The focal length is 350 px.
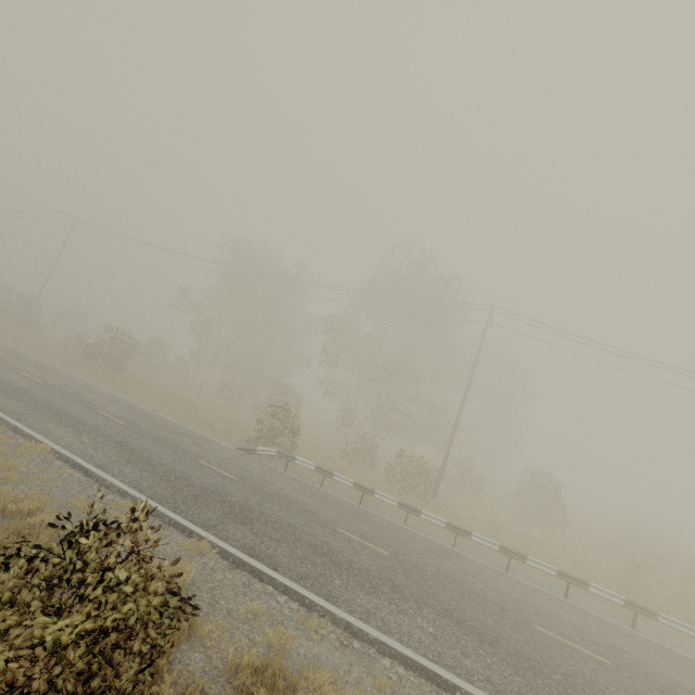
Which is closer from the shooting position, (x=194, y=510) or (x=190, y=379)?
(x=194, y=510)

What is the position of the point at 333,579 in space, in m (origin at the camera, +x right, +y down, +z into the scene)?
(-0.33, 5.59, 8.38)

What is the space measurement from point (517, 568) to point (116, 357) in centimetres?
2833

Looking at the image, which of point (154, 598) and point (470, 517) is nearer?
point (154, 598)

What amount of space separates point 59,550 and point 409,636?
7187 mm

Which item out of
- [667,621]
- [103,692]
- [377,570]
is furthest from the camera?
[667,621]

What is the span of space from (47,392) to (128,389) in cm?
716

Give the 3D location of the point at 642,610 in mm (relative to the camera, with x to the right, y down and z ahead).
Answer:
(9929, 8869, 11703)

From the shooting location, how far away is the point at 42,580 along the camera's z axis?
390 centimetres

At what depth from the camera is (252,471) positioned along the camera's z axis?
14.0m

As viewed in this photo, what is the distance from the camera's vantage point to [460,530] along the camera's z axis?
540 inches

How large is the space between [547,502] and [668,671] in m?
15.0

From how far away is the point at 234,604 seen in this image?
677cm

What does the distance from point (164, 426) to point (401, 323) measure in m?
18.4

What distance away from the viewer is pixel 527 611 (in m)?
9.92

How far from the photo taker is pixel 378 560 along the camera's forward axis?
9.98 metres

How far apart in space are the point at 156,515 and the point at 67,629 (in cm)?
632

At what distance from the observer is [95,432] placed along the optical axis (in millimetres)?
12562

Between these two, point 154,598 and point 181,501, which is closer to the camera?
point 154,598

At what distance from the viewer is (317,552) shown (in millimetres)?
9359

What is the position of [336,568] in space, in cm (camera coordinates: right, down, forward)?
(-29, 564, 888)

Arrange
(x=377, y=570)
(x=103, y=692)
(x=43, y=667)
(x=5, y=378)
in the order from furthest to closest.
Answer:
(x=5, y=378), (x=377, y=570), (x=103, y=692), (x=43, y=667)
